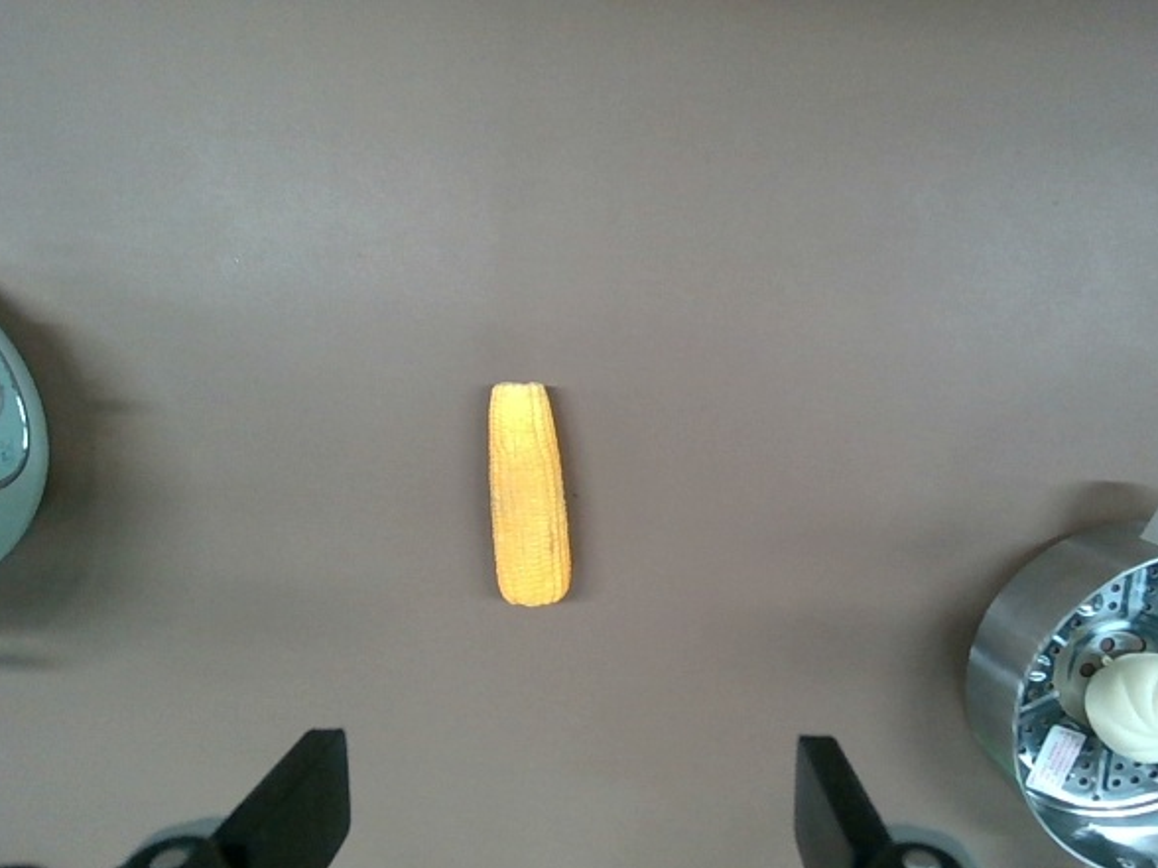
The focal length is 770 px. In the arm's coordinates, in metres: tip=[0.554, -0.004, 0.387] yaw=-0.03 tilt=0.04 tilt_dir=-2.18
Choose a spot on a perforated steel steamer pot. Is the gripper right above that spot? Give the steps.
Perforated steel steamer pot: at (1019, 691)
Going straight down, the gripper lands at: (620, 478)
Error right in the image ≈ 0.258 m
Error up in the image ≈ -0.132 m
Image right, in the arm's axes = (cos(yaw), sin(yaw)) = (cos(-0.03), sin(-0.03)) = (1.000, -0.030)
Image up, in the arm's axes = (-sin(yaw), cos(yaw)) = (0.030, 1.000)
Move = error right * image right + error up * image up = 0.258 * (1.000, -0.030) + (-0.132) * (0.030, 1.000) = (0.254, -0.140) m
Goal = tip + move = (0.554, -0.004) + (0.254, -0.140) = (0.808, -0.144) m
Length of the move = sqrt(0.254^2 + (-0.140)^2) = 0.290 m
Lined up (within 0.02 m)? 0.290 >= 0.02, so no
